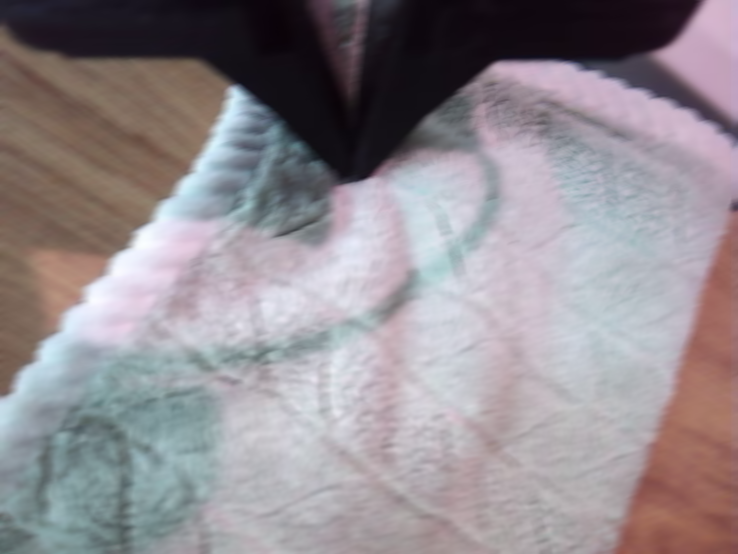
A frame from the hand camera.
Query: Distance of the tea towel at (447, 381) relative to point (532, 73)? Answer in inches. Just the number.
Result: 3
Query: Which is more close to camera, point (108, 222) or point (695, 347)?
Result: point (108, 222)
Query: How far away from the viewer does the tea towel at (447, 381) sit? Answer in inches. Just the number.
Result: 5
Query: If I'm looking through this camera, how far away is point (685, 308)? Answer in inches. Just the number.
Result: 6
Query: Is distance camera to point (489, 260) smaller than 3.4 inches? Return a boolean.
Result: false
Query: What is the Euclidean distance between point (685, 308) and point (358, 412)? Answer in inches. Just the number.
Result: 4
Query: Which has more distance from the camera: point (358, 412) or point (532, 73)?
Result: point (532, 73)
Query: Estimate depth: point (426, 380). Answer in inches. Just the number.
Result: 5
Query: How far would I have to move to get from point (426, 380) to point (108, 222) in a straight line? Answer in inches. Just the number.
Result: 3
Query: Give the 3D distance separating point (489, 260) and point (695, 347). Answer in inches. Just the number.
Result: 3
